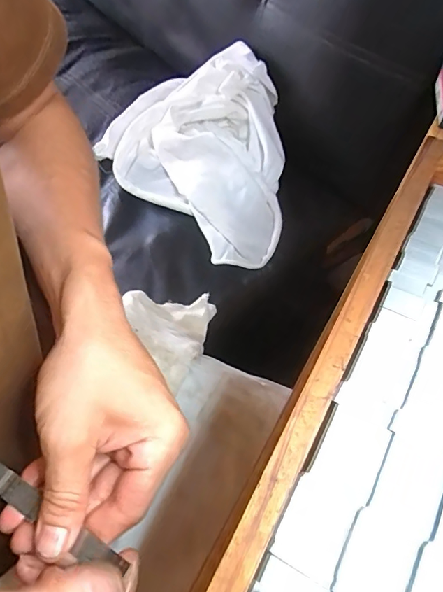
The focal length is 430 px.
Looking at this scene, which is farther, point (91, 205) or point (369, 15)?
point (369, 15)

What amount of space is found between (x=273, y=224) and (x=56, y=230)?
0.48 metres

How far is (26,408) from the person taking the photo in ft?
1.03

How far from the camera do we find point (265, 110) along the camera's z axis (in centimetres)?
81.0

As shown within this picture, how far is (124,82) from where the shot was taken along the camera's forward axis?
103.9cm

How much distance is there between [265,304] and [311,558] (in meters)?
0.56

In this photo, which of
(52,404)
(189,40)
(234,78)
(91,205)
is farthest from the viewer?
(189,40)

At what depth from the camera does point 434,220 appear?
0.25m

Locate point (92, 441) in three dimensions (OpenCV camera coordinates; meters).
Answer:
(-0.067, 0.075, 0.224)

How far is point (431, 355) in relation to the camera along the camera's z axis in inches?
8.10

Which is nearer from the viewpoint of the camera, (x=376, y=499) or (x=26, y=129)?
(x=376, y=499)

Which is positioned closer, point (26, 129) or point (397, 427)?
point (397, 427)

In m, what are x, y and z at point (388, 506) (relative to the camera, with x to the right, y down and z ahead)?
(0.067, 0.084, 0.174)

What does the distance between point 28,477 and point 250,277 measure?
0.52m

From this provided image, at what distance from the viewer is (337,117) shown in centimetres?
79.0

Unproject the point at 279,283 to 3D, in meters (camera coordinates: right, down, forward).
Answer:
(0.097, -0.022, 0.732)

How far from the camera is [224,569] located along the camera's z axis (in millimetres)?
148

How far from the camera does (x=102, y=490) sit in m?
0.24

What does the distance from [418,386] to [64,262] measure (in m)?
0.21

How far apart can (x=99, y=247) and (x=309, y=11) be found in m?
0.66

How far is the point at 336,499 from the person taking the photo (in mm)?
177

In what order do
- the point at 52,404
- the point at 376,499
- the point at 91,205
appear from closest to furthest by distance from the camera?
the point at 376,499 < the point at 52,404 < the point at 91,205

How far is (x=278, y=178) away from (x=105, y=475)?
0.63 m
